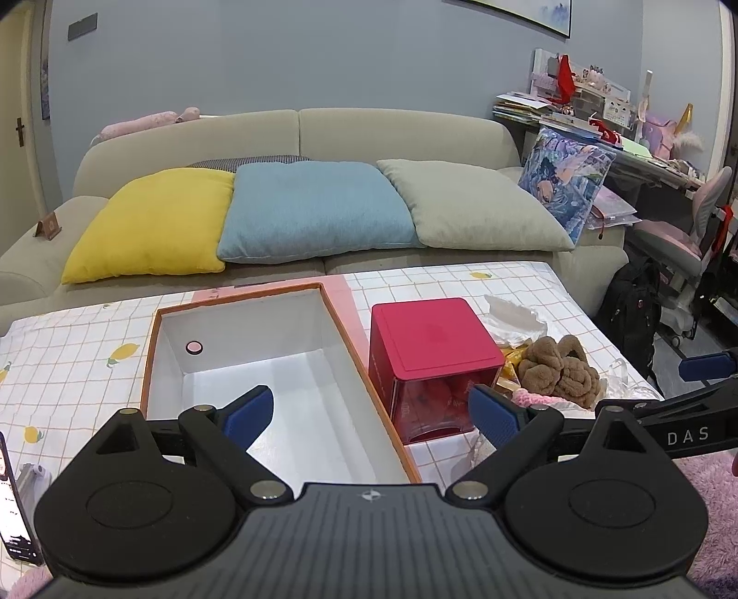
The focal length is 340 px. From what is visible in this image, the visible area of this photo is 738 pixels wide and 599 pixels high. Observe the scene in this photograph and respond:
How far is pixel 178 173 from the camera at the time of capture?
785mm

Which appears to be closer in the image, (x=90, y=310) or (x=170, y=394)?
(x=170, y=394)

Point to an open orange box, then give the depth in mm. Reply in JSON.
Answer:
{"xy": [154, 351], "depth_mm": 314}

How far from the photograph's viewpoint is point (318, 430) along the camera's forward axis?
1.242 feet

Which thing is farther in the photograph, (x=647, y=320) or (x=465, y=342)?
(x=647, y=320)

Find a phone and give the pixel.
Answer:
(12, 507)

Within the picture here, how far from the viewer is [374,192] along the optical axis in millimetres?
766

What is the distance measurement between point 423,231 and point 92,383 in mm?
676

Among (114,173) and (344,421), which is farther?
(114,173)

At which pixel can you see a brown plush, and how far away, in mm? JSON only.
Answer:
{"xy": [558, 371], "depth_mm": 386}

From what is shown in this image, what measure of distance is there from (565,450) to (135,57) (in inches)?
67.88

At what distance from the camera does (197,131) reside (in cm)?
106.9

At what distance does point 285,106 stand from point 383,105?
1.397 feet

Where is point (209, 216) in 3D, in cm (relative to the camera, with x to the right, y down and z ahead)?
(-34.6, -19.5, 66.2)

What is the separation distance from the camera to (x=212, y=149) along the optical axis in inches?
43.08

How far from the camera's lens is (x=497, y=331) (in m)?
0.477

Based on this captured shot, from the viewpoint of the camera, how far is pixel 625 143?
1.064m

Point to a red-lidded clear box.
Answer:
(429, 355)

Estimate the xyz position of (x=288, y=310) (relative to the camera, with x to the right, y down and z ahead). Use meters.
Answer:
(-0.103, 0.003, 0.425)

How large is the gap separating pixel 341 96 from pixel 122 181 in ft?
3.164

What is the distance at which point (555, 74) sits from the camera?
4.215 feet
